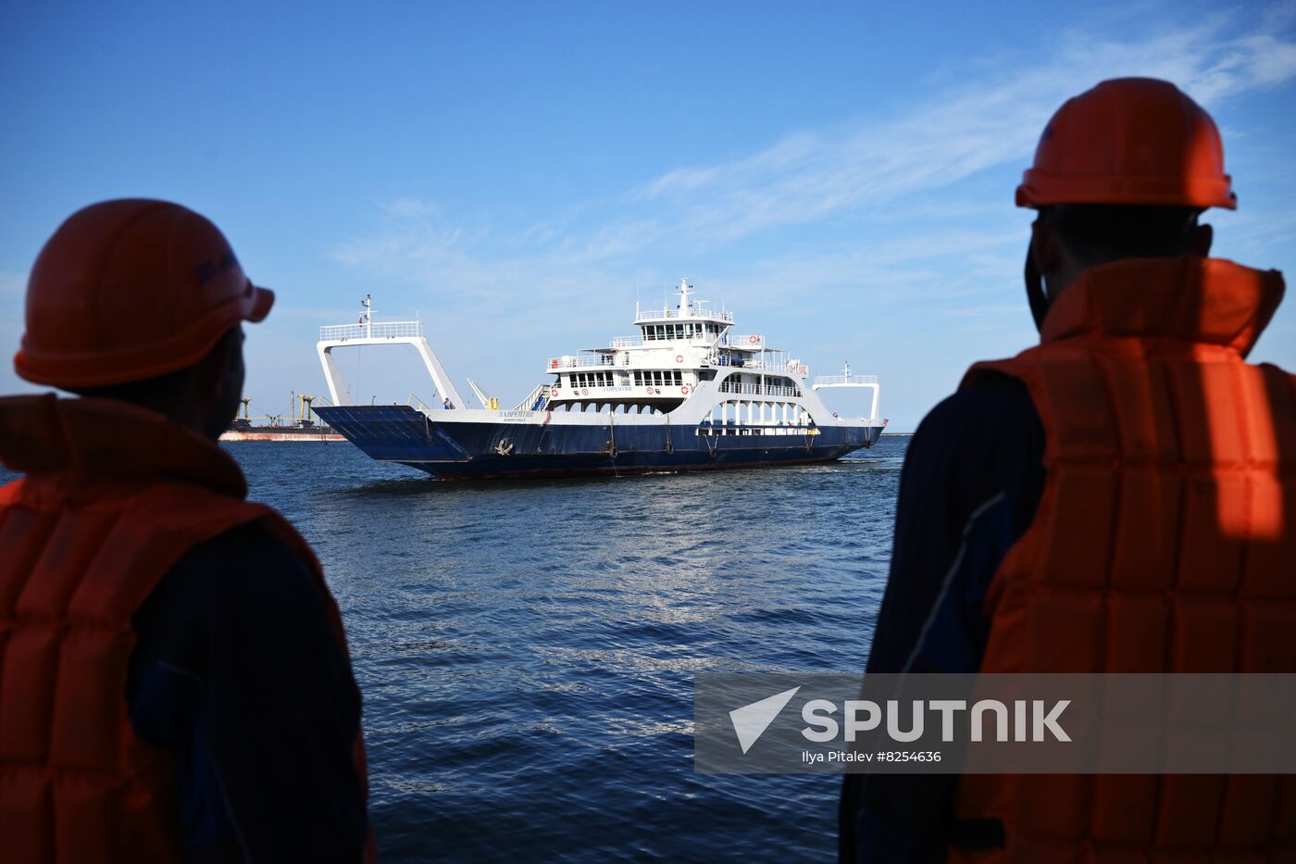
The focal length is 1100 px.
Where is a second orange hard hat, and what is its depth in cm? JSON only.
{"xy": [132, 294], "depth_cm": 119.7}
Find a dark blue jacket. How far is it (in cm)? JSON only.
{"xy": [943, 589], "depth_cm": 126.2}
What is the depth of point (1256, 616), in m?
1.217
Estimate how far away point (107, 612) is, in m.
1.128
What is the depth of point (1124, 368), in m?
1.236
